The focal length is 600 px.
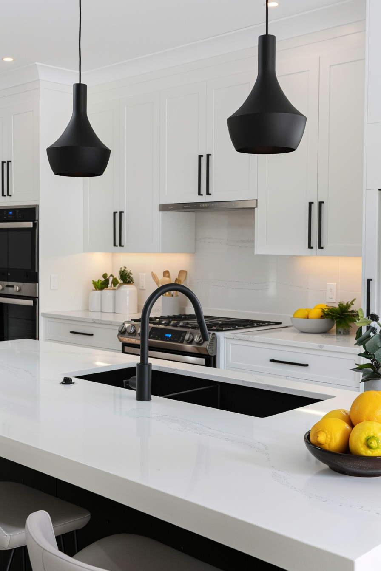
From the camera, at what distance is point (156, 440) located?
1.51 metres

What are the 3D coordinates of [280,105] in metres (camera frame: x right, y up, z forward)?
(0.26, 0.53, 1.78)

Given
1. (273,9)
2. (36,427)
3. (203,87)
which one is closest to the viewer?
(36,427)

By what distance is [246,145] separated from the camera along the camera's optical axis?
183 centimetres

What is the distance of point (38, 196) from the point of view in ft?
14.9

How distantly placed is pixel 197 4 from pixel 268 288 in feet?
6.03

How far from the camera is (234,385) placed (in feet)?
7.54

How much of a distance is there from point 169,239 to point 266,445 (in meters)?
2.96

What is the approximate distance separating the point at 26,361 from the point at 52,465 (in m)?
1.31

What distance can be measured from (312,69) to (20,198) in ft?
8.15

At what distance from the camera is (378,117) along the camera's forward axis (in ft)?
9.07

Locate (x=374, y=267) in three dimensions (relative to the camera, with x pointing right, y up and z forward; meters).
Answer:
(0.86, 0.08, 2.80)

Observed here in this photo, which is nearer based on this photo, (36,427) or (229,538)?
(229,538)

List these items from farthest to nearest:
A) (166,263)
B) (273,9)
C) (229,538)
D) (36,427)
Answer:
1. (166,263)
2. (273,9)
3. (36,427)
4. (229,538)

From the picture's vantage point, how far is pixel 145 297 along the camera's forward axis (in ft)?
15.9

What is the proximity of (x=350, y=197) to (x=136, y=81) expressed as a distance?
6.34 feet

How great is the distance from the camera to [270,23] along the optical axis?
3.37m

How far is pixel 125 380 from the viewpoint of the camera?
8.38 feet

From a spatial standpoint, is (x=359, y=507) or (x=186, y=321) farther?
(x=186, y=321)

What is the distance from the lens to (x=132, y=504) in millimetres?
1231

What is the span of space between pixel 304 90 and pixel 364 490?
2705 mm

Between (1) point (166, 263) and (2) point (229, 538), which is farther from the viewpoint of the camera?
(1) point (166, 263)

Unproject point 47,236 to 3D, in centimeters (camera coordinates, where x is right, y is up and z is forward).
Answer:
(-109, 37, 459)
